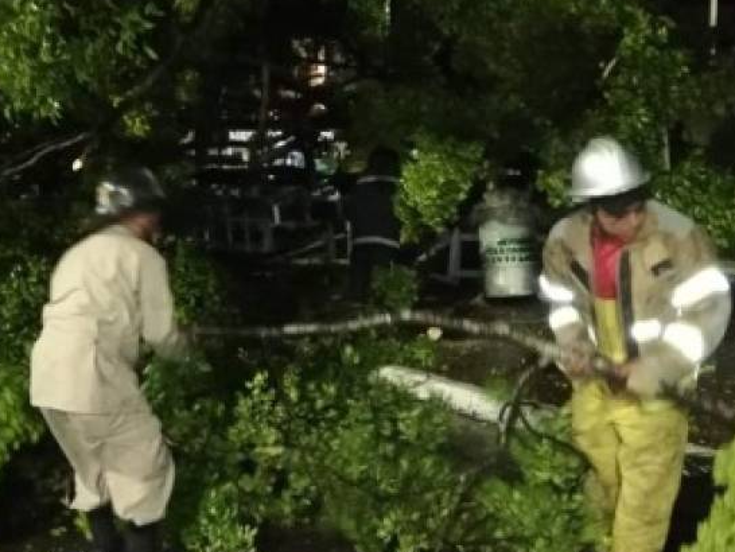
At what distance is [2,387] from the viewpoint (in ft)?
16.8

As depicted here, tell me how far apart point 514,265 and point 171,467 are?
6297 mm

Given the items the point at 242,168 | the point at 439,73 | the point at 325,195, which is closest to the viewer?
the point at 439,73

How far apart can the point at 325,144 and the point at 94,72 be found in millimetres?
6610

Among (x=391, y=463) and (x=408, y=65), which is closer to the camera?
(x=391, y=463)

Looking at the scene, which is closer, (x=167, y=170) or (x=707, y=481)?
(x=707, y=481)

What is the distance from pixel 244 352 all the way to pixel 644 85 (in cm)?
249

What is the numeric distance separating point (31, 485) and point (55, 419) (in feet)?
5.06

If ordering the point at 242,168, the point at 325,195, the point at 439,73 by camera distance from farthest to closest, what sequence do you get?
the point at 325,195 > the point at 242,168 > the point at 439,73

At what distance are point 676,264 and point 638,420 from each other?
0.61m

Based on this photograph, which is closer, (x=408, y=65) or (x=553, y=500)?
(x=553, y=500)

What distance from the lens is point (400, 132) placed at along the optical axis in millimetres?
6273

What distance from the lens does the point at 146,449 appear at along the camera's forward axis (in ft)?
14.7

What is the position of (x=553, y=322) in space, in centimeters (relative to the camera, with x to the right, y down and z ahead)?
(74, 18, 458)

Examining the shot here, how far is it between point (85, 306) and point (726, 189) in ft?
11.9

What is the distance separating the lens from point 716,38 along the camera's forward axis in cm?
809

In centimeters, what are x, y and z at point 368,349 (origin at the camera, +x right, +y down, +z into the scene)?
(0, 40, 626)

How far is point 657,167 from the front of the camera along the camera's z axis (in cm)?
608

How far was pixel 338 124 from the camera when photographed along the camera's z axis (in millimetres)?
9422

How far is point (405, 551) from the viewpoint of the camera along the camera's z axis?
4.76 meters

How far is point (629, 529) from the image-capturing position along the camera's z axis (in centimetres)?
439

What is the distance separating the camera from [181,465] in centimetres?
522

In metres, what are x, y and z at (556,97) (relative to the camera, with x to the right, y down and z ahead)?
(0.97, -0.92, 5.93)
